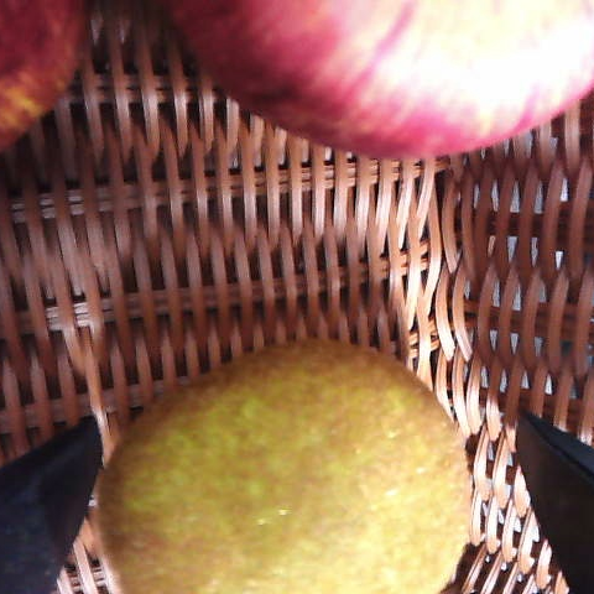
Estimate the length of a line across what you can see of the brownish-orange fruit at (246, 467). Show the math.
True size ≈ 7.1 cm
Endpoints: (105, 467), (467, 467)
Apparent size = 467 - 105 = 362 px
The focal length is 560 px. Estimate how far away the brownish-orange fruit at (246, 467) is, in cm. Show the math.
Distance = focal length * true size / apparent size = 560 * 7.1 / 362 = 11.0 cm
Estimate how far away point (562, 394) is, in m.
0.121
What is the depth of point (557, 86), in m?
0.072
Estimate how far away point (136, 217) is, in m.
0.119
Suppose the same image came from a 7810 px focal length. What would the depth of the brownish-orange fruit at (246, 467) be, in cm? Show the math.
Distance = focal length * true size / apparent size = 7810 * 7.1 / 362 = 153.2 cm
